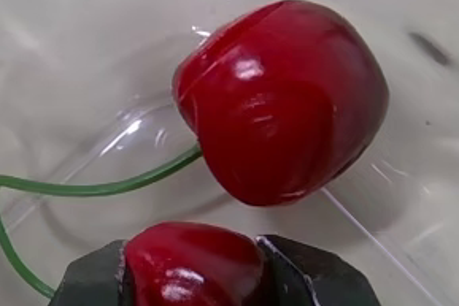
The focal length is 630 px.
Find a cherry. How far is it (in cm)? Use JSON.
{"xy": [283, 95], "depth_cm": 9.3}
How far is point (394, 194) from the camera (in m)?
0.12
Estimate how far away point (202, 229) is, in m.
0.10
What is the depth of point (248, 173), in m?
0.10
